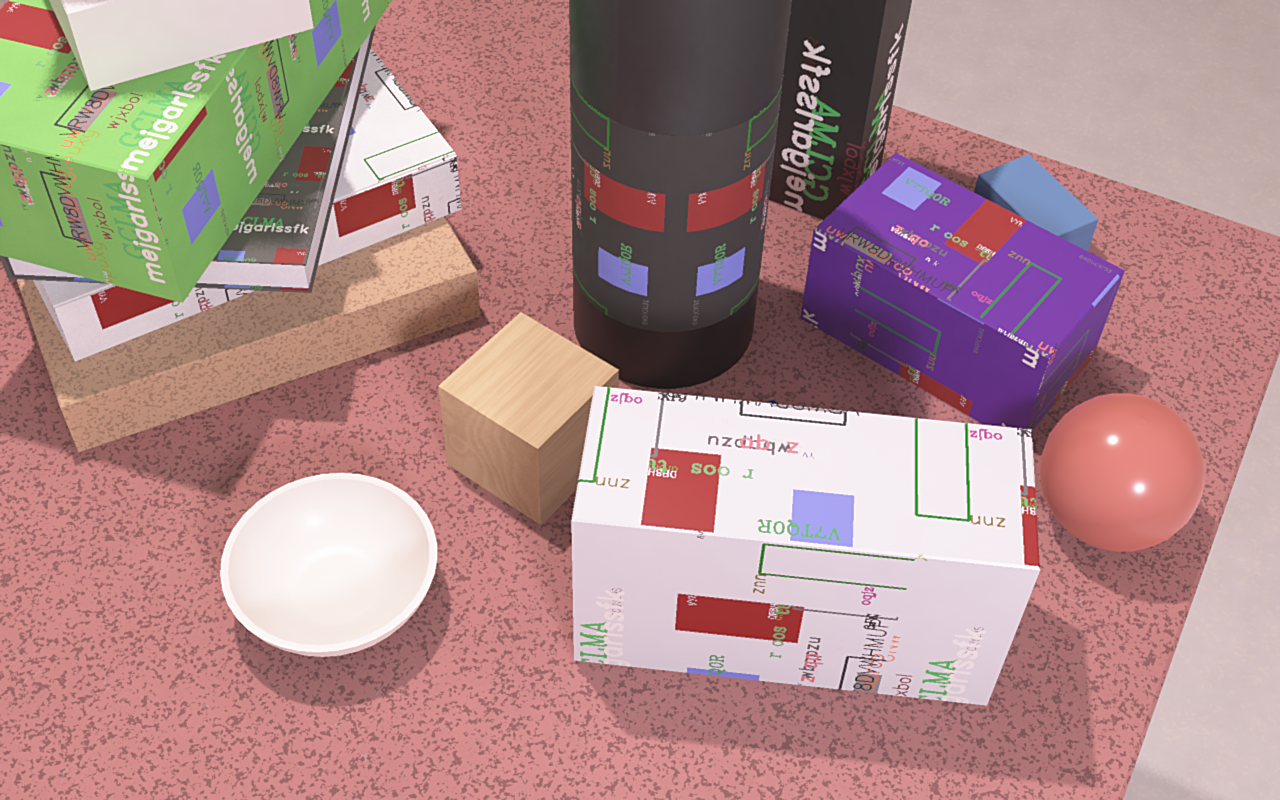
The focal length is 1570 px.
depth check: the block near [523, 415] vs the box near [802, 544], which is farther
the block
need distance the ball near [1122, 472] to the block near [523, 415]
246 mm
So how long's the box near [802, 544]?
167 mm
